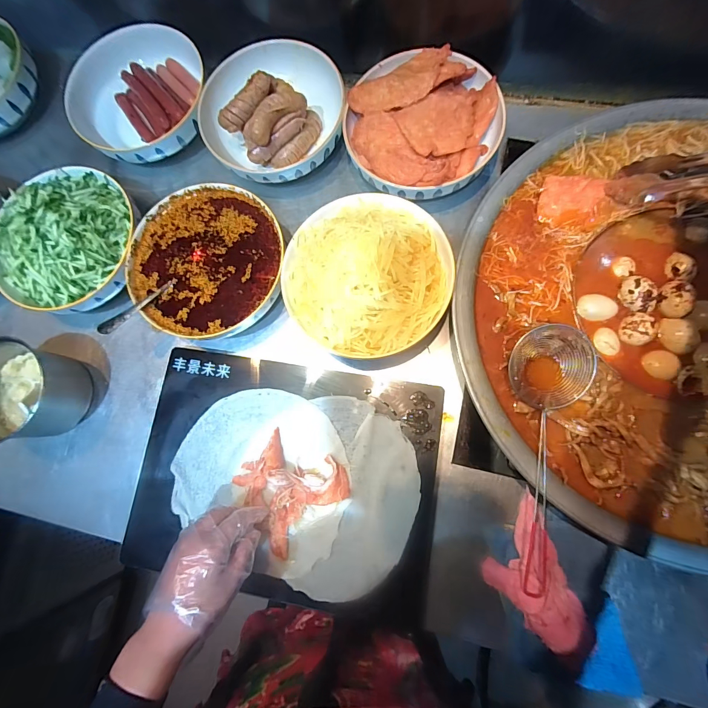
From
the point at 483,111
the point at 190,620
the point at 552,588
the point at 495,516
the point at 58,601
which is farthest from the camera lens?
the point at 58,601

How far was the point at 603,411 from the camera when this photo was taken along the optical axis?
43.9 cm

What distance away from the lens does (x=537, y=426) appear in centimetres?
44.4

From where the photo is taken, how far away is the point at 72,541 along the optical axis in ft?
2.909

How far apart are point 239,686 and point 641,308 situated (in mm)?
649

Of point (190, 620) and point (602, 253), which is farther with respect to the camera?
point (602, 253)

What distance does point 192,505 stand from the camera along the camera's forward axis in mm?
485

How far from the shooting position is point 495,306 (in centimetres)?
47.6

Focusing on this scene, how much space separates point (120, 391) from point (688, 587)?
80.0 centimetres

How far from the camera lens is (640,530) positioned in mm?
413

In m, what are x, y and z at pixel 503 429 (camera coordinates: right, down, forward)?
(0.182, 0.092, 0.443)

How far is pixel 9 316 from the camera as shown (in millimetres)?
601

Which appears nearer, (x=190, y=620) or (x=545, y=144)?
(x=190, y=620)

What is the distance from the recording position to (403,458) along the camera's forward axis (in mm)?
474

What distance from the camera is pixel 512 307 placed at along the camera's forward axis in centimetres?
47.5

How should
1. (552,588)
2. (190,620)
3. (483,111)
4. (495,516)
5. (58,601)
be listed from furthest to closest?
(58,601) > (483,111) > (495,516) > (552,588) > (190,620)

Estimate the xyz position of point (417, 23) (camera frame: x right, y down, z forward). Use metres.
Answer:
(0.098, -0.507, 0.561)

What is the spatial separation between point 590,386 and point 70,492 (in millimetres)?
725

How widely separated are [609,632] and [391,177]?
63.5cm

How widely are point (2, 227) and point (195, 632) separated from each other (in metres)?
0.560

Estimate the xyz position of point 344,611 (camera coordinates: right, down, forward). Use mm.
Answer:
(-12, 314, 445)

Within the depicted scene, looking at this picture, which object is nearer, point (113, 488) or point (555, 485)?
point (555, 485)

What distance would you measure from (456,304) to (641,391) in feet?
0.794
